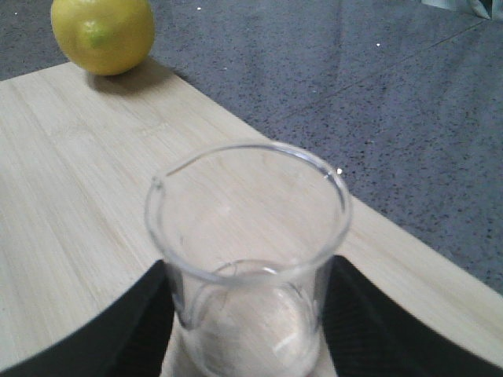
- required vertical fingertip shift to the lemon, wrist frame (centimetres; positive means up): 7.0
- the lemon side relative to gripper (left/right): left
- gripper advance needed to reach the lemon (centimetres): 15.6
